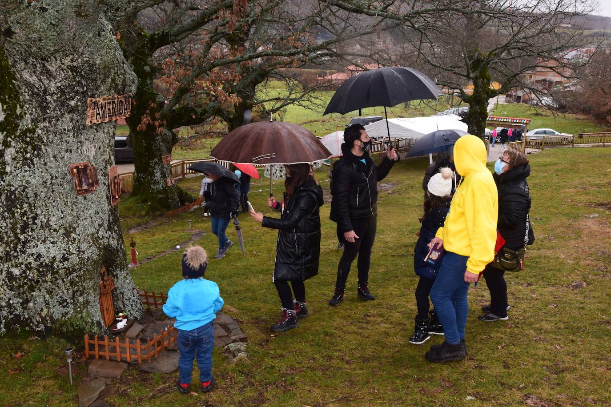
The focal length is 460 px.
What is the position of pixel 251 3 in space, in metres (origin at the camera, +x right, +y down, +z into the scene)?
(-1.31, -4.81, 11.15)

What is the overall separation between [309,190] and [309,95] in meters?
13.2

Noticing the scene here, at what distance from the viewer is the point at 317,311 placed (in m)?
5.69

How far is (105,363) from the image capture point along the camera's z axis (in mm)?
4254

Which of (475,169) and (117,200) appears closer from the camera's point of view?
(475,169)

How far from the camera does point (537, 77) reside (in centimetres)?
7675

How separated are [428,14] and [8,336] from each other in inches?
371

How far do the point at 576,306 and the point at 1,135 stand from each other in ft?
20.4

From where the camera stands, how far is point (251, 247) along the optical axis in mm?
8992

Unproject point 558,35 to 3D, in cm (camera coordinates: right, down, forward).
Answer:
(763, -507, 1397)

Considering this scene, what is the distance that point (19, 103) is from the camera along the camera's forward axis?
3980mm

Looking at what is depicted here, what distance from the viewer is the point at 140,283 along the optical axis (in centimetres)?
698

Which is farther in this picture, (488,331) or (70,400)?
(488,331)

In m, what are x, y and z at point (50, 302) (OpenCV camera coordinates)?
(-2.32, 0.90, 4.22)

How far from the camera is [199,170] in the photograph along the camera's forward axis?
7.85 meters

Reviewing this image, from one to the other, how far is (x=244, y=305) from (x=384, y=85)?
10.6ft

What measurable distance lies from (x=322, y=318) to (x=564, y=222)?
21.7ft

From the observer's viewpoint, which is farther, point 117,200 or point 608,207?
point 608,207

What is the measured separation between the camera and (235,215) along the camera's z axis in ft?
25.8

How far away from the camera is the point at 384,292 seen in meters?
6.28

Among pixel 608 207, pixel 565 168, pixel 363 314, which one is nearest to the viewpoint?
pixel 363 314

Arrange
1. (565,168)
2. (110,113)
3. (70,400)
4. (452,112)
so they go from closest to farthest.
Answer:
(70,400)
(110,113)
(565,168)
(452,112)

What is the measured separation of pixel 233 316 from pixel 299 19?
8369mm
